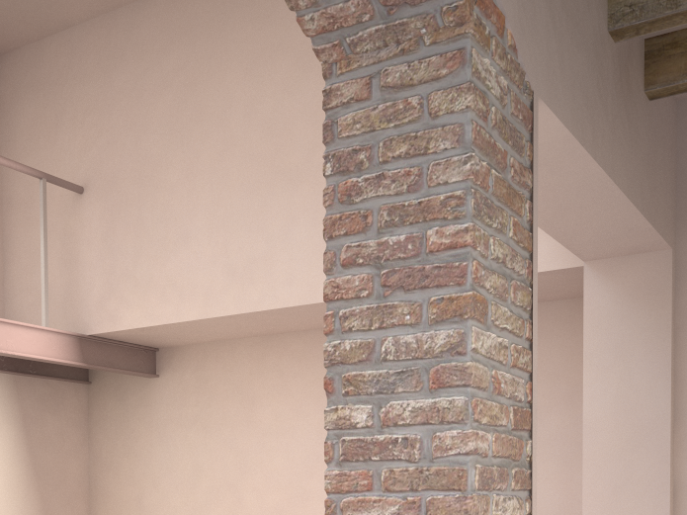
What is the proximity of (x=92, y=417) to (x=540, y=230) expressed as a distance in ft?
12.7

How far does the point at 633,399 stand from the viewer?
13.3 ft

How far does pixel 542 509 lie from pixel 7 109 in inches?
182

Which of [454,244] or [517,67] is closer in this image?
[454,244]

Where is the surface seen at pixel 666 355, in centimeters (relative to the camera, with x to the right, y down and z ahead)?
(142, 42, 403)

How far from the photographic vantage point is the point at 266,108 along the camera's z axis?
558 cm

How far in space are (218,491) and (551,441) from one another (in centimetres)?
237

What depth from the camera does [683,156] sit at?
429cm

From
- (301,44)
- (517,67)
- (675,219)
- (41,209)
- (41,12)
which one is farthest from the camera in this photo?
(41,12)

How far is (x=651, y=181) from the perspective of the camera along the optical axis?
3828 millimetres

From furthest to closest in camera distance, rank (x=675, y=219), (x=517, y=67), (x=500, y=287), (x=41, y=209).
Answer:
(x=41, y=209) > (x=675, y=219) > (x=517, y=67) > (x=500, y=287)

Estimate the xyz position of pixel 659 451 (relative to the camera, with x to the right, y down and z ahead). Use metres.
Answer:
(1.40, 0.83, 3.94)

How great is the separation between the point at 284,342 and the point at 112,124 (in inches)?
69.2

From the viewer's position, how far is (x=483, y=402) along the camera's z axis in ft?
6.92

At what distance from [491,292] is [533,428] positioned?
421 mm

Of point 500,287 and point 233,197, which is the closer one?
point 500,287

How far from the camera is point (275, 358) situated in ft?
19.8

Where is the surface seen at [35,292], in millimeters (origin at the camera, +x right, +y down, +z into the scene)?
(-2128, 228, 6340)

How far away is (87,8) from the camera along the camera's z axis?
20.8 ft

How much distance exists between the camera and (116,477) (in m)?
6.55

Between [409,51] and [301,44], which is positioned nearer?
[409,51]

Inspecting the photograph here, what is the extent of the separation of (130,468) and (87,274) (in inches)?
57.4

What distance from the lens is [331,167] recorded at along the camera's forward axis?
238cm
